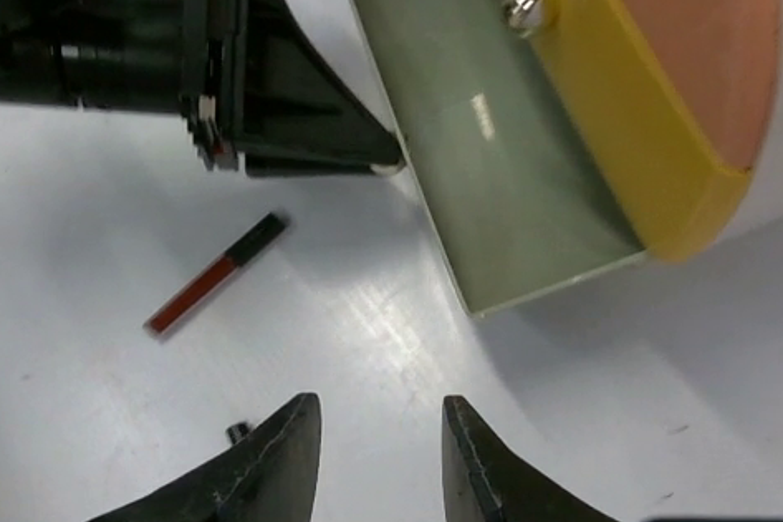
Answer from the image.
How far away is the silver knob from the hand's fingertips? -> 18.4 centimetres
